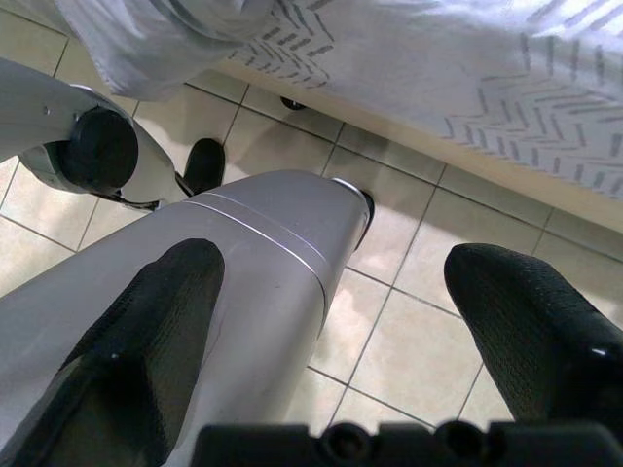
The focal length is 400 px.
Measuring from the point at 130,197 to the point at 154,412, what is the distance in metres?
0.428

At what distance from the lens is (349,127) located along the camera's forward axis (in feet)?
2.259

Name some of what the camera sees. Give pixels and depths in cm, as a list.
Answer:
- tiled floor [409,331]: 67.9 cm

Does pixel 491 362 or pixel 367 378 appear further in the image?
pixel 367 378

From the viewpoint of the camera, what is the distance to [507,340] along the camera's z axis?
0.076 m

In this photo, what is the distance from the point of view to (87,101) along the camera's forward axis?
0.353 m

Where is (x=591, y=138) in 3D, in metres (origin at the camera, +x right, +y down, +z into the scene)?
(0.226, -0.075, 0.311)

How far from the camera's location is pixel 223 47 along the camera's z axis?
0.323 m

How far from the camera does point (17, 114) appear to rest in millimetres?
285

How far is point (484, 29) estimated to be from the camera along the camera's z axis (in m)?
0.252

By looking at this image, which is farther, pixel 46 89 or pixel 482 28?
pixel 46 89

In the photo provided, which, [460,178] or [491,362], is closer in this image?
[491,362]

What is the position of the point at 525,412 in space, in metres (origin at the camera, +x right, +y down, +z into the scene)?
(0.040, 0.034, 0.073)

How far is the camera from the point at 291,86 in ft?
1.639

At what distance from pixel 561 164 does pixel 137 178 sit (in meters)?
0.442

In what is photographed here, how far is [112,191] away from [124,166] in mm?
27

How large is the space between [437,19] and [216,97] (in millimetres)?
550

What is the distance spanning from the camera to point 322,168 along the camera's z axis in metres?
0.693
